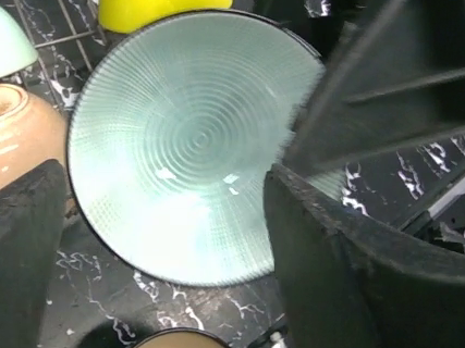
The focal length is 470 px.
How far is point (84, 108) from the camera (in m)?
0.18
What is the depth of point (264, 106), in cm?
20.0
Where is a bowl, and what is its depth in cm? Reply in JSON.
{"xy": [185, 139], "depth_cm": 20.4}
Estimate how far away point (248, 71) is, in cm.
19.2
